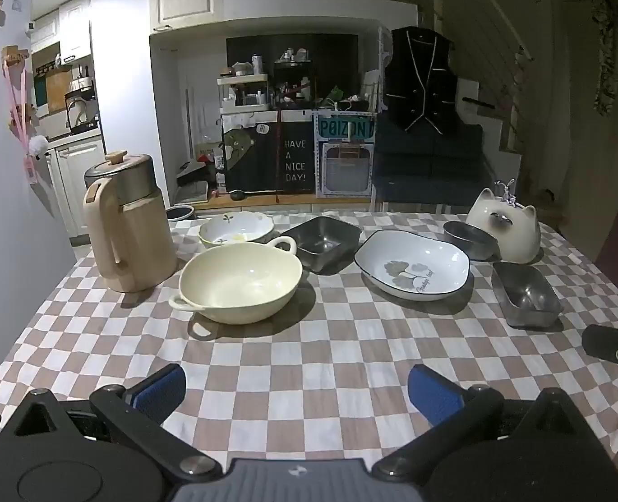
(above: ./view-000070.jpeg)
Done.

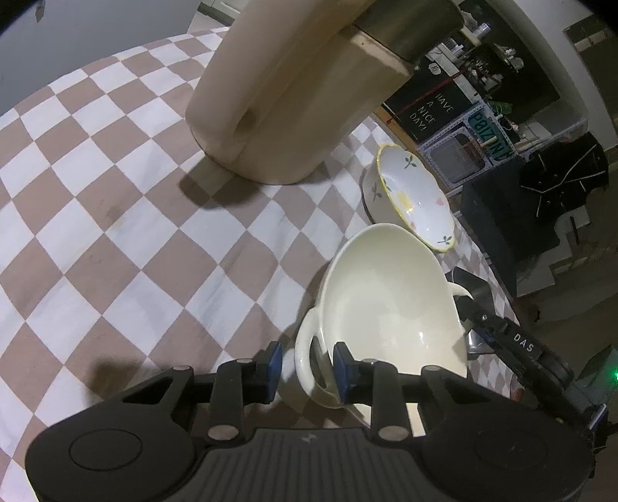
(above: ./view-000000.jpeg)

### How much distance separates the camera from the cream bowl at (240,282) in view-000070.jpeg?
The cream bowl at (240,282) in view-000070.jpeg is at a depth of 54 cm.

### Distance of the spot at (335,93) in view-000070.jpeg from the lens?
The spot at (335,93) in view-000070.jpeg lies at roughly 219 cm from the camera.

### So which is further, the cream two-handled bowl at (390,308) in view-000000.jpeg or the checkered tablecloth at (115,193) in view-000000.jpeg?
Ranking the cream two-handled bowl at (390,308) in view-000000.jpeg and the checkered tablecloth at (115,193) in view-000000.jpeg by depth, the farther comes out as the cream two-handled bowl.

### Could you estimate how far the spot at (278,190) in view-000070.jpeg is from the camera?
The image puts the spot at (278,190) in view-000070.jpeg at a depth of 230 cm.

